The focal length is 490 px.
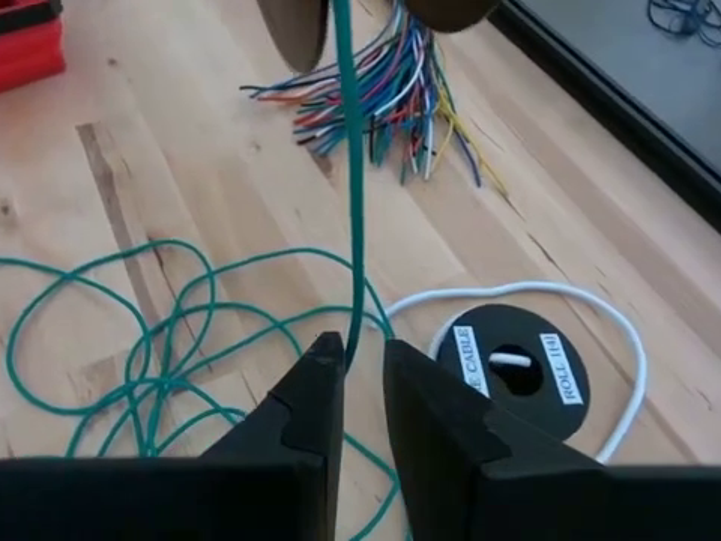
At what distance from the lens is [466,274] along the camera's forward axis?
28.9 centimetres

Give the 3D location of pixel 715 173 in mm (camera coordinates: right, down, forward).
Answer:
(240, -66, 349)

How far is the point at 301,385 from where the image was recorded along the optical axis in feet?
0.253

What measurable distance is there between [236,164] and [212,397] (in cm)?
15.1

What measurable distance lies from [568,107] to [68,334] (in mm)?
384

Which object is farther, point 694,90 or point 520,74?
point 694,90

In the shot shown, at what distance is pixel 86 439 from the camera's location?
0.665 feet

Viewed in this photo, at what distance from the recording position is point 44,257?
0.245 meters

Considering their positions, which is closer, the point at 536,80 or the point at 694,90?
the point at 536,80

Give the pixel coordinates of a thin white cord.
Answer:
[639, 358]

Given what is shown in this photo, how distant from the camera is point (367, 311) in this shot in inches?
10.35

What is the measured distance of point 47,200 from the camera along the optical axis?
0.867 ft

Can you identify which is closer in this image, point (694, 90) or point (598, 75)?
point (598, 75)

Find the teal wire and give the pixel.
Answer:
(358,286)

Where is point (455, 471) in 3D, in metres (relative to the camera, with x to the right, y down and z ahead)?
(0.012, 0.027, 0.065)

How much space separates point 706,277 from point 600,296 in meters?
0.080

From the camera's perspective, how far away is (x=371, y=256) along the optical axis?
0.284 meters

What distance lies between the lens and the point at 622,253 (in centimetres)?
32.0

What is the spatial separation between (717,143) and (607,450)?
1.886 metres
